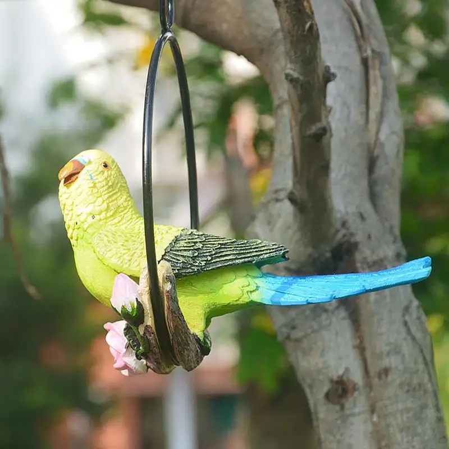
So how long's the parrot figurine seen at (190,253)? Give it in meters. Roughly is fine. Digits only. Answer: 0.21
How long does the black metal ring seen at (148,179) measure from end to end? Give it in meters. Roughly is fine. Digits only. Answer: 0.17
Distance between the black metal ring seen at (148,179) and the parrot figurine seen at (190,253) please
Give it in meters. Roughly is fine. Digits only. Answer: 0.06
